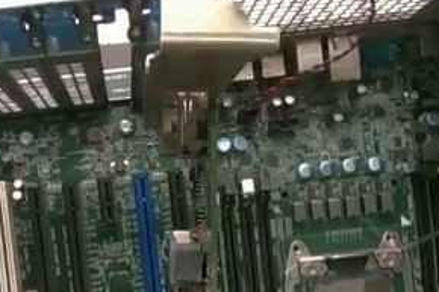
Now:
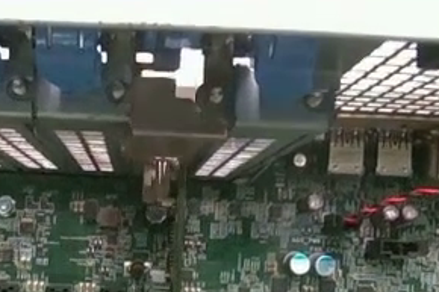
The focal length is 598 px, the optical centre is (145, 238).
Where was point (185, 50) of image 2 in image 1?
[117, 10]
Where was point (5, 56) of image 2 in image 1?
[27, 28]
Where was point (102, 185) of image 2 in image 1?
[87, 115]
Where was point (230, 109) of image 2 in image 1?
[145, 38]
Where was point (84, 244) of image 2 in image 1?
[82, 155]
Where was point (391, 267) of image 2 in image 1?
[285, 138]
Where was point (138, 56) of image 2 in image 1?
[94, 17]
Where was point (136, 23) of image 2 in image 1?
out of view
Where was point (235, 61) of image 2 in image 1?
[143, 12]
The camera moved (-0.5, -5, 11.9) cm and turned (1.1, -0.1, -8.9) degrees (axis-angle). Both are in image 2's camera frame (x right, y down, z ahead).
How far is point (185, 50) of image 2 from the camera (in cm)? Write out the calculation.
Same point in image 1: (117, 10)
Lens distortion: small
Corrected for the turn = (117, 10) rotated by (-1.1, 0.1, 8.9) degrees = (153, 22)
Shift in x = 153 - 185 = -32 px
Pixels from centre = 153 - 145 = 8 px
Depth = (focal length * move right - pixels from centre * move ahead) / shift = (598 * (-0.5) - 8 * 11.9) / (-32) = (-299 - 95.2) / (-32) = -394.2 / (-32) = 12.3 cm
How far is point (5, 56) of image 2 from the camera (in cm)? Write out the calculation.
Same point in image 1: (27, 28)
Lens distortion: small
Corrected for the turn = (27, 28) rotated by (-1.1, 0.1, 8.9) degrees = (62, 25)
Shift in x = 62 - 5 = 57 px
Pixels from centre = 62 - 145 = -83 px
Depth = (focal length * move right - pixels from centre * move ahead) / shift = (598 * (-0.5) - (-83) * 11.9) / 57 = (-299 - (-987.7)) / 57 = 688.7 / 57 = 12.1 cm
